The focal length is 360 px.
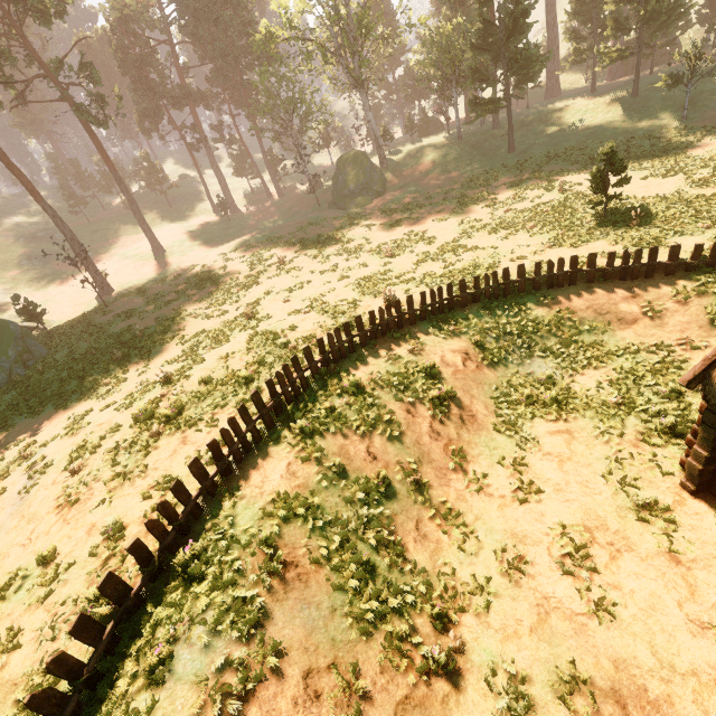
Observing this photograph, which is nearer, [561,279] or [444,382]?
[444,382]

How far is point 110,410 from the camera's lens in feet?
46.9

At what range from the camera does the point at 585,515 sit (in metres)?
8.53

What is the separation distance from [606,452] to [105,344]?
27581 mm

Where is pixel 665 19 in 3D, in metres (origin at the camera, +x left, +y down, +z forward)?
(-24.57, -27.07, 28.64)

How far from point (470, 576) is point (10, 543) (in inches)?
455

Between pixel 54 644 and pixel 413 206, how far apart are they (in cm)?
3461

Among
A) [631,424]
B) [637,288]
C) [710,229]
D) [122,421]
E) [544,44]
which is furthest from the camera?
[544,44]

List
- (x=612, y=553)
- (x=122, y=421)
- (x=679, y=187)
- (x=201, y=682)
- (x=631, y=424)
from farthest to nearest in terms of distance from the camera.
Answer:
(x=679, y=187), (x=122, y=421), (x=631, y=424), (x=612, y=553), (x=201, y=682)

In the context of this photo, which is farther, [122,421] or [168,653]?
[122,421]

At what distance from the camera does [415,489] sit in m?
9.81

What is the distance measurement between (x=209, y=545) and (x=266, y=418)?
145 inches

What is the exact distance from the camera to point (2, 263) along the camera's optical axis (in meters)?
49.4

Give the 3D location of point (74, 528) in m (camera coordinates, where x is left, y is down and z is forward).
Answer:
(6.77, 4.07, 8.55)

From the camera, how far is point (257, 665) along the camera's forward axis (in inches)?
228

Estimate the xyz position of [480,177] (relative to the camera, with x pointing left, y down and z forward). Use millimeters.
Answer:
(-11367, -16765, 33219)

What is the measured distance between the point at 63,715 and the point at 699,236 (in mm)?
22745

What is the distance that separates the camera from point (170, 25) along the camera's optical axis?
141 feet

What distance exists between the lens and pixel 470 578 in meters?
8.10

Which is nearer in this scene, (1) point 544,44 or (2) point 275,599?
(2) point 275,599

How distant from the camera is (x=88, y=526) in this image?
332 inches

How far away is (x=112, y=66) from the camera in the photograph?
2501 inches

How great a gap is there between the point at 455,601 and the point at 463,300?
10.9 m
